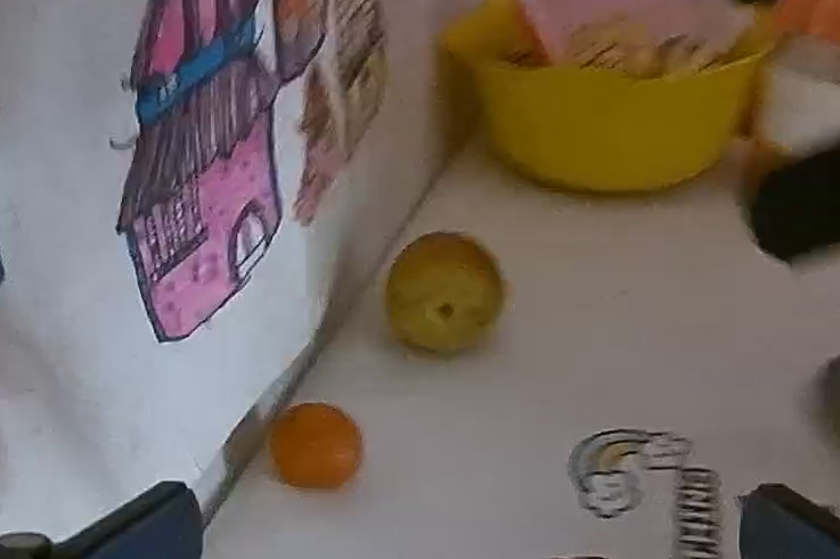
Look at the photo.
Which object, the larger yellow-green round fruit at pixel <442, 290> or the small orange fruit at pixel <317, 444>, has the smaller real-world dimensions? small orange fruit
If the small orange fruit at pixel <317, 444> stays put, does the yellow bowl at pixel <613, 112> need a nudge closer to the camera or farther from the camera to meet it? closer
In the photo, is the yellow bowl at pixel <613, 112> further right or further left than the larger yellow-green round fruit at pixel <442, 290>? right
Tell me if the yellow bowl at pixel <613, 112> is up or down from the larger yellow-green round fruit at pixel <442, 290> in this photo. up
